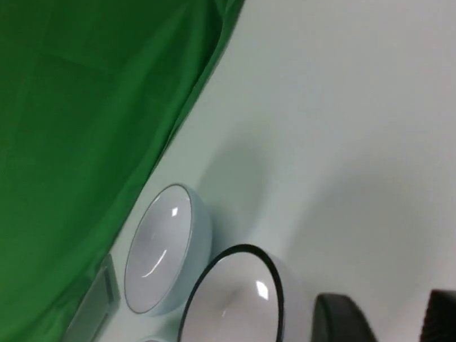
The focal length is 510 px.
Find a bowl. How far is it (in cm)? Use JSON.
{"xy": [170, 248], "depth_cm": 52.8}
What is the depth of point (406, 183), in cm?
30.6
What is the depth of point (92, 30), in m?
0.597
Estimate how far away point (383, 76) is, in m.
0.354
